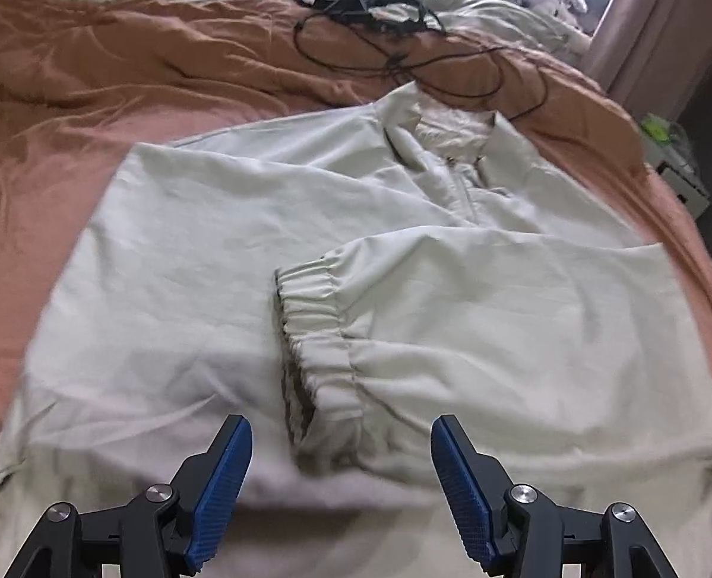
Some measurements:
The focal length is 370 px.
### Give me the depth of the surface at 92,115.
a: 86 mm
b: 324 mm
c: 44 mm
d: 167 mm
b: 324 mm

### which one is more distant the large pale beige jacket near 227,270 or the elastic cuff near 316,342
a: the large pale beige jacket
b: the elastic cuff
a: the large pale beige jacket

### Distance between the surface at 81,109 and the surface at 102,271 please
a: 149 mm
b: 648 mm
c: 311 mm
c: 311 mm

